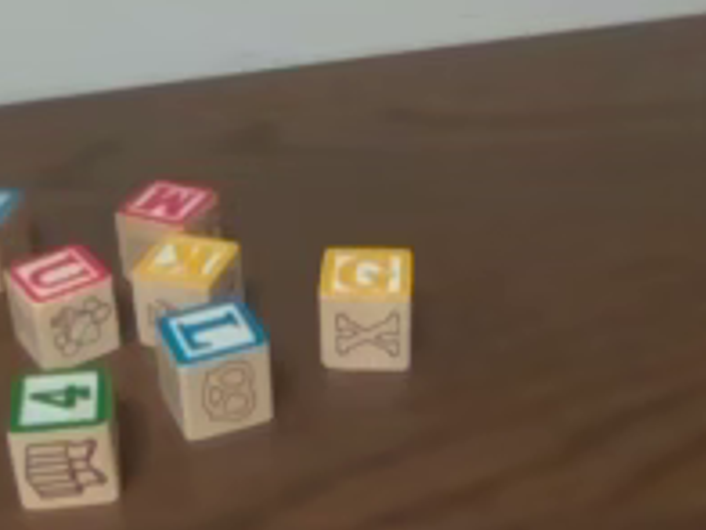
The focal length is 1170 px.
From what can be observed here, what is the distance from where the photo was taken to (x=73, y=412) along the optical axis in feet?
1.106

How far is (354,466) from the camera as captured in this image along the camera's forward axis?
36.3 centimetres

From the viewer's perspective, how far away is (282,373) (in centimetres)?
40.3

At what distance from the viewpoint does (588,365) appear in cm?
40.8

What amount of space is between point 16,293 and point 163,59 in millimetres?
240

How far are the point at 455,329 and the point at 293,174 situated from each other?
0.134 m

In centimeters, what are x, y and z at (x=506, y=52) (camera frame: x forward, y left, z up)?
(64.0, -7.8, 11.3)

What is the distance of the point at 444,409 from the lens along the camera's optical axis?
15.20 inches

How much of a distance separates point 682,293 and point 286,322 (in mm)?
143

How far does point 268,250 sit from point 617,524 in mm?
183

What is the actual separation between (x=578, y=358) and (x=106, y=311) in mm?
161

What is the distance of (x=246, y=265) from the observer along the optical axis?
463 millimetres

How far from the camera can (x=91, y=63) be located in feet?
1.966

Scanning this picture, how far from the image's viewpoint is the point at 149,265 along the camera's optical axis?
0.405 metres

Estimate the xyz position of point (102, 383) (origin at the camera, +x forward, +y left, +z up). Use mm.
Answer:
(348, 76, -36)

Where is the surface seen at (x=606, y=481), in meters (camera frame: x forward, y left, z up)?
(0.359, -0.073, -0.063)

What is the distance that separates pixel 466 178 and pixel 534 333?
0.117 m

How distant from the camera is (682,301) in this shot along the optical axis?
440 millimetres
